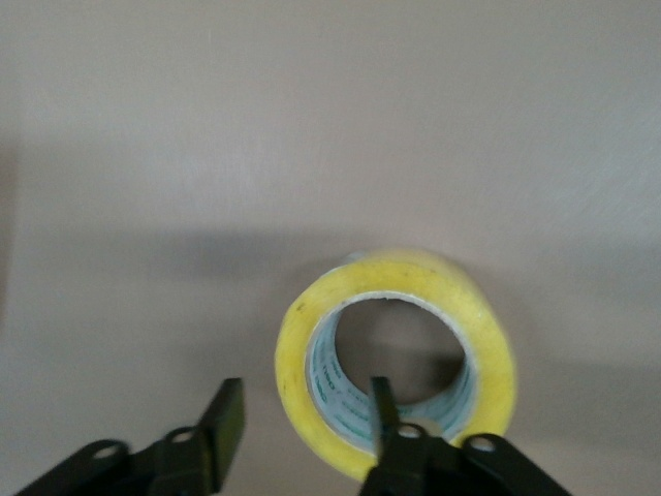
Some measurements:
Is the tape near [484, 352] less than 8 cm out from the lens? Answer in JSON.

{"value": false}

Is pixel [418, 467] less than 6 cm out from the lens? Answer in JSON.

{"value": false}

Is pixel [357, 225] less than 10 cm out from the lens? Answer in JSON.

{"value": false}

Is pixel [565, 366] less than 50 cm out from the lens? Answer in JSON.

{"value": true}

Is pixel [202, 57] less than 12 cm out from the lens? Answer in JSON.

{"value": false}

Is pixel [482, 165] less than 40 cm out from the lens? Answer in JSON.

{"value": true}

